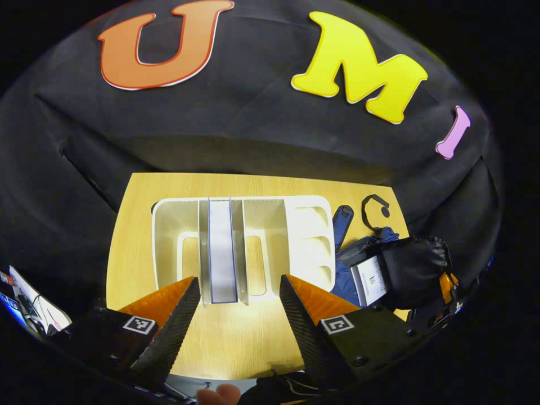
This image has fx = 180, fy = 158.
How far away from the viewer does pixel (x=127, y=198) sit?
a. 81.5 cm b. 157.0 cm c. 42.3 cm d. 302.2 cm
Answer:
c.
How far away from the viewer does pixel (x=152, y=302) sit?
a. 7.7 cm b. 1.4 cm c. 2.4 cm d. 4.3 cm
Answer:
a.
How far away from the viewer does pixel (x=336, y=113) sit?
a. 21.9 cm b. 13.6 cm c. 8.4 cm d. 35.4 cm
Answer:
d.
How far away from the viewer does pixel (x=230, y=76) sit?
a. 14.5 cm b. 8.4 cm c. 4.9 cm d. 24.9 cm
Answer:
d.
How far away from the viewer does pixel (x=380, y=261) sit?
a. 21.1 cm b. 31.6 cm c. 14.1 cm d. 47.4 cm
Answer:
d.
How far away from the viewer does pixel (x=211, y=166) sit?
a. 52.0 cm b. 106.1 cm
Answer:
a.
